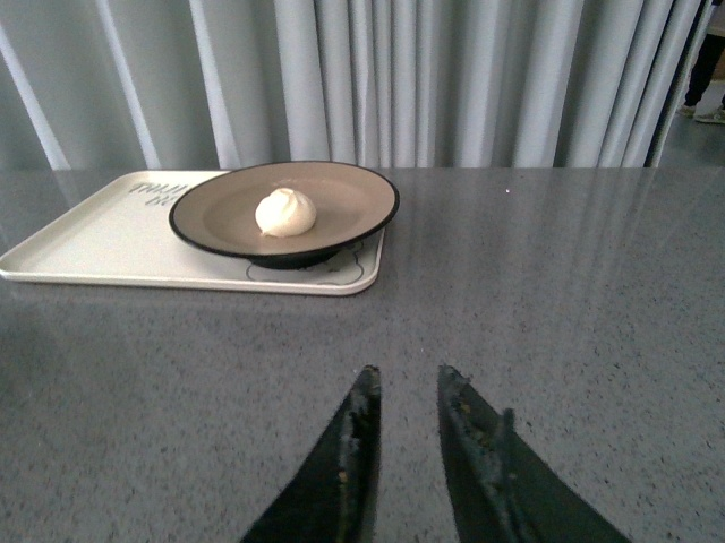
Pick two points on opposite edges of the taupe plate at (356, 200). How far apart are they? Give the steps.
Actual size ≈ 21.6 cm
Opposite edges: (170, 214), (393, 214)
Apparent size = 393 − 170 = 223 px
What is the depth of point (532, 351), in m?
0.331
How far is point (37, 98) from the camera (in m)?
0.636
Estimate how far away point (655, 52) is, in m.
0.565
